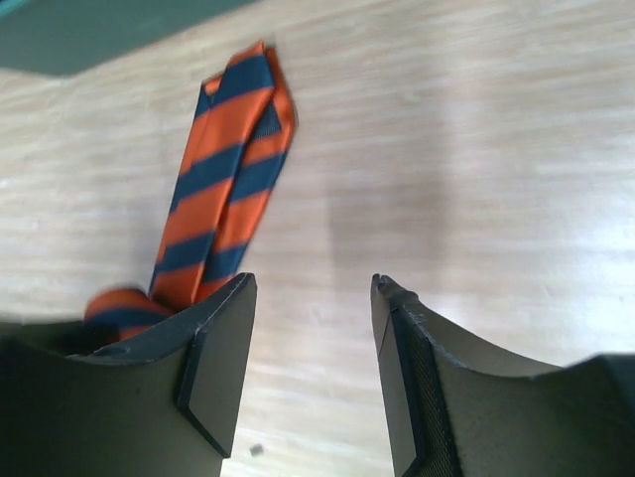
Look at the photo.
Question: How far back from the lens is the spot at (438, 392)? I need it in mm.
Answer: It's about 71 mm away.

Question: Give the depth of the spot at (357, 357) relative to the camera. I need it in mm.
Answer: 221 mm or so.

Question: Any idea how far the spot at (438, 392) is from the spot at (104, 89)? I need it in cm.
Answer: roughly 29.4 cm

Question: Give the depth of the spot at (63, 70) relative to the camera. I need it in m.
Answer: Close to 0.262 m.

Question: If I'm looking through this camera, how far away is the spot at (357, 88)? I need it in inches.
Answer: Its depth is about 7.9 in.

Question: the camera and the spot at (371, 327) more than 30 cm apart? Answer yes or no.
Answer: No.

